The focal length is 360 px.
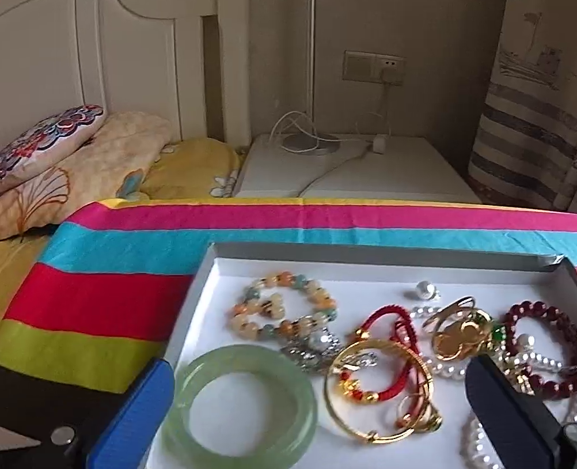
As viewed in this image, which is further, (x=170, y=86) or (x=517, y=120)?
(x=170, y=86)

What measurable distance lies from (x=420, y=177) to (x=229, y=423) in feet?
2.38

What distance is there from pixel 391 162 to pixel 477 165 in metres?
0.21

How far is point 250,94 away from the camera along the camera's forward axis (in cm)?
95.9

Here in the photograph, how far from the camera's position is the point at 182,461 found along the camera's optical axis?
13.6 cm

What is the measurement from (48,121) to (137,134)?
27.2 centimetres

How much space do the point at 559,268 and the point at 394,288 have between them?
5.92 inches

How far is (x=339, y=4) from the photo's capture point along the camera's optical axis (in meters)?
0.81

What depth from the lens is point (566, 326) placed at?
0.19 metres

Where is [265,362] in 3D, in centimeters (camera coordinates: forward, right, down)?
(18.3, -1.3, 6.9)

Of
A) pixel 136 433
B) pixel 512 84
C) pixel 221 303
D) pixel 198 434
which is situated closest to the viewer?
pixel 136 433

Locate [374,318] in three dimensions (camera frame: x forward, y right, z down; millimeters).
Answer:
(217, 54, 53)

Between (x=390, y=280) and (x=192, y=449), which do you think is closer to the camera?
(x=192, y=449)

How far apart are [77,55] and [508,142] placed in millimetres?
1193

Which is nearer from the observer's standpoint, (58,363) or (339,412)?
(339,412)

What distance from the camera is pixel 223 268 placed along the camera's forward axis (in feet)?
0.85

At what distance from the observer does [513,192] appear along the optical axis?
2.274ft

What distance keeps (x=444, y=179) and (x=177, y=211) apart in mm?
636

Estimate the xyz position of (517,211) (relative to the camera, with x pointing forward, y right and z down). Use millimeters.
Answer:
(356, 268, -32)

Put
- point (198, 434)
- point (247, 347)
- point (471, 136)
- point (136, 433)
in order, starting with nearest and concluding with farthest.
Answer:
point (136, 433) < point (198, 434) < point (247, 347) < point (471, 136)

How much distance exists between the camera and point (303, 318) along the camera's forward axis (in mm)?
213

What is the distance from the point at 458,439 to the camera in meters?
0.15

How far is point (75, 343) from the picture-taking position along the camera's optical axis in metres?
0.21
